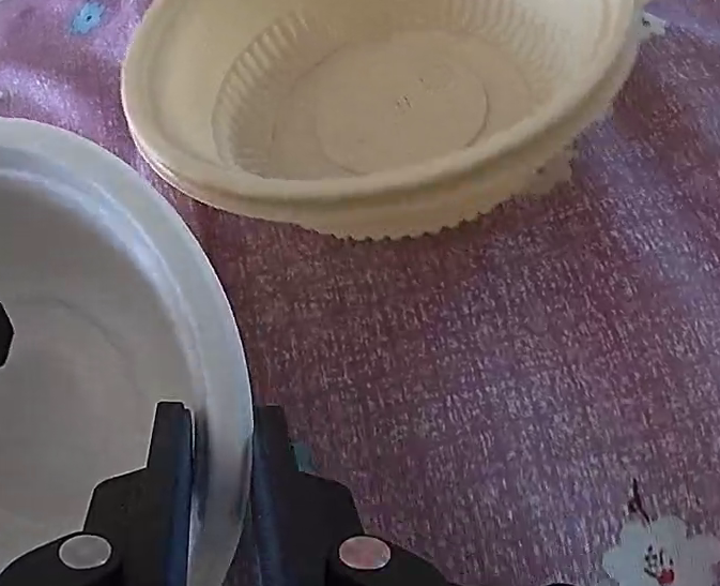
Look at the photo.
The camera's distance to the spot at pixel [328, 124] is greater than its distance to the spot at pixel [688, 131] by 33 millimetres.
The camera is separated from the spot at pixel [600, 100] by 133 millimetres.
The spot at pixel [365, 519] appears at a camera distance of 142 millimetres.
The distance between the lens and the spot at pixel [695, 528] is 123 millimetres.
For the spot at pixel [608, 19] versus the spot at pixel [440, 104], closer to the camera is the spot at pixel [608, 19].
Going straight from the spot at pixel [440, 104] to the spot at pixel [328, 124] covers 37 millimetres.
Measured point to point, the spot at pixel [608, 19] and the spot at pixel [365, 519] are 129 millimetres apart.
